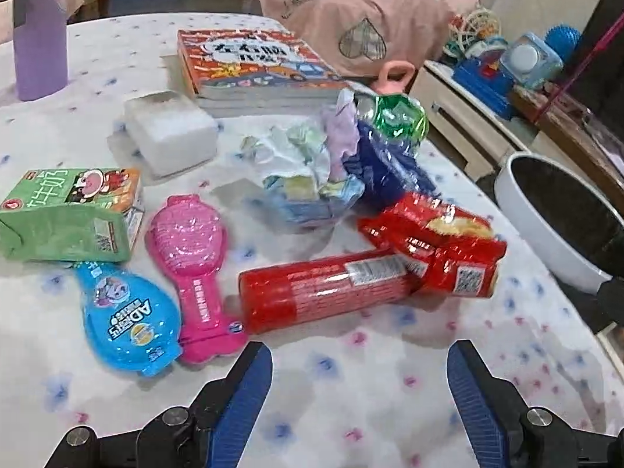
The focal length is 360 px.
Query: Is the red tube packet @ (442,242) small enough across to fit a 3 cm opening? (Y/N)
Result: N.
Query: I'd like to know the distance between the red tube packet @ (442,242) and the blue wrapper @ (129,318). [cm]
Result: 16.1
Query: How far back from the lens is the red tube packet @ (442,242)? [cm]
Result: 18.9
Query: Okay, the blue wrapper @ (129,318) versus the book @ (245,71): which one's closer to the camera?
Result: blue wrapper
